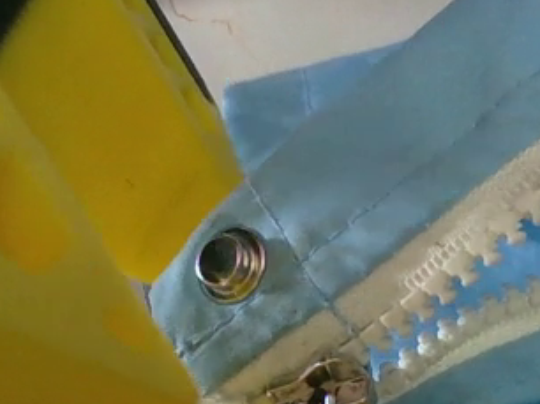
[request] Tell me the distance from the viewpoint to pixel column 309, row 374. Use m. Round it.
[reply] 0.09 metres
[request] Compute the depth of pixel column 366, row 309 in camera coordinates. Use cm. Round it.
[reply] 9 centimetres
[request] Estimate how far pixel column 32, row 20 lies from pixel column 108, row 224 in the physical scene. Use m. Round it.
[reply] 0.04 metres
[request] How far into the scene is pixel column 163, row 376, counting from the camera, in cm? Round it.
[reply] 6 centimetres
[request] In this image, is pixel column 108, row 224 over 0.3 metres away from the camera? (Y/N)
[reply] N
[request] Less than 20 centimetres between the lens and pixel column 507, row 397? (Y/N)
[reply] Y
